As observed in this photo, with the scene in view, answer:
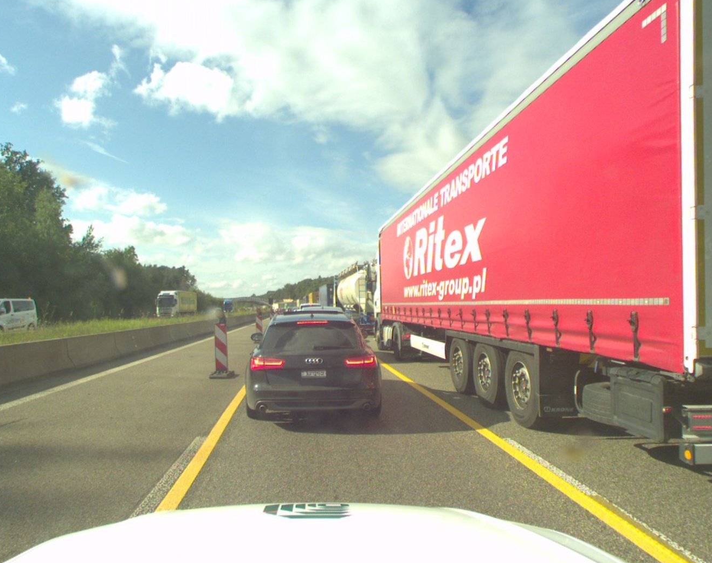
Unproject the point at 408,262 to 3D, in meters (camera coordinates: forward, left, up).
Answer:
(12.95, -1.19, 0.43)

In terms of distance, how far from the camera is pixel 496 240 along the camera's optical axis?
285 inches

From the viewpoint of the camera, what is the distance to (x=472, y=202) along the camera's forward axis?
8.24 metres

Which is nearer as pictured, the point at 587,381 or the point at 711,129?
the point at 711,129

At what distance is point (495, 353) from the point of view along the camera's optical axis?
7687 millimetres

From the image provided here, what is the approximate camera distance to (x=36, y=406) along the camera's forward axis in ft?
25.3

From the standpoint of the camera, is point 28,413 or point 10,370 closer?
point 28,413

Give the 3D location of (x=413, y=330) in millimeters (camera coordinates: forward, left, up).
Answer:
(14369, -1468, -1319)

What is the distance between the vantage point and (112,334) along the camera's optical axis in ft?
53.3

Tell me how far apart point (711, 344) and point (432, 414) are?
414 centimetres

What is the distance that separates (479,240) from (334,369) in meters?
3.01

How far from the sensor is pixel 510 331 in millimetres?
6858

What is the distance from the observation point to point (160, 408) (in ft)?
25.4

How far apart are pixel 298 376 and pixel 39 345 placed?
8438 mm

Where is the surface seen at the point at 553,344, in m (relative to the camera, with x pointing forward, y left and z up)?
(5.72, -2.02, -0.66)

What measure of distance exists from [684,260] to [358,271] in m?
24.1

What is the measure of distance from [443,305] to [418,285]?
1.99 metres

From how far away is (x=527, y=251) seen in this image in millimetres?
6386

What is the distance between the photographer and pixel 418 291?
39.4 feet

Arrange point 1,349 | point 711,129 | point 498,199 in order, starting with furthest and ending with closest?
point 1,349 > point 498,199 > point 711,129

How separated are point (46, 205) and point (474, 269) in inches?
2335

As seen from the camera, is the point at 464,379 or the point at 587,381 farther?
the point at 464,379

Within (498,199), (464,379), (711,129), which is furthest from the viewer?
(464,379)
